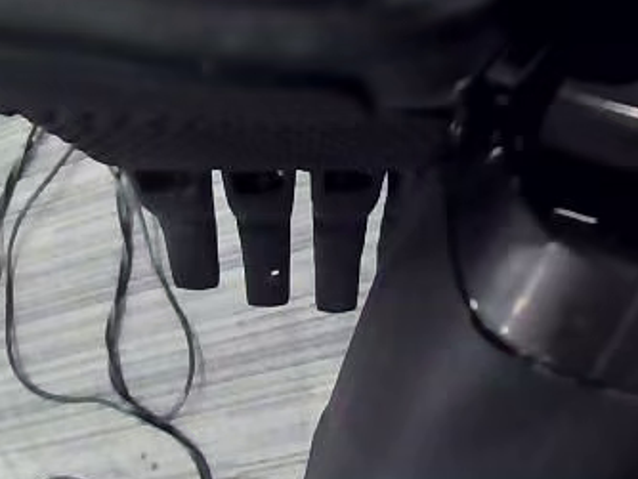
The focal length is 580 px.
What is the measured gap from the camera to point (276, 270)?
15.7 cm

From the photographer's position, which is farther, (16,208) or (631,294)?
(16,208)

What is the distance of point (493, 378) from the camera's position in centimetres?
5.9

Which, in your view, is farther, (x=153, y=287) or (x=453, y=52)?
(x=153, y=287)

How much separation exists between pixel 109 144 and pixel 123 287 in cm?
69.1

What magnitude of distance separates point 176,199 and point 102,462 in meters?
0.674

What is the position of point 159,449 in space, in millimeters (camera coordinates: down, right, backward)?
(248, -190, -668)

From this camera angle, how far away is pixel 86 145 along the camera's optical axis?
0.083 metres

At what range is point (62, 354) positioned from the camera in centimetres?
73.7

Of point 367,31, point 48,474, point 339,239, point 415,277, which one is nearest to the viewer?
point 367,31

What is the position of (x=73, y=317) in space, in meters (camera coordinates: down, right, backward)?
(0.101, -0.308, -0.744)

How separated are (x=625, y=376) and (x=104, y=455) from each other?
2.426 ft

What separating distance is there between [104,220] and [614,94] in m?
0.768

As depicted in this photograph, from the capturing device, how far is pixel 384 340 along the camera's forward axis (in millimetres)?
77

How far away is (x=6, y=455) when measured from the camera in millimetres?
725

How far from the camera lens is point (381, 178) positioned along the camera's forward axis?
0.114 m

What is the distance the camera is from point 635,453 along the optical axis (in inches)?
2.42

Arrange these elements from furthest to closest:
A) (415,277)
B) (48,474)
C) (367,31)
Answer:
(48,474)
(415,277)
(367,31)

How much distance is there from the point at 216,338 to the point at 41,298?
0.252 m

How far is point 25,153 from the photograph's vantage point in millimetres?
824

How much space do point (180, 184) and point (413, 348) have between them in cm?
6.2

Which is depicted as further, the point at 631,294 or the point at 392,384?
the point at 392,384

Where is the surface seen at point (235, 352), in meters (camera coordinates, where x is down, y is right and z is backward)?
(0.132, -0.097, -0.670)
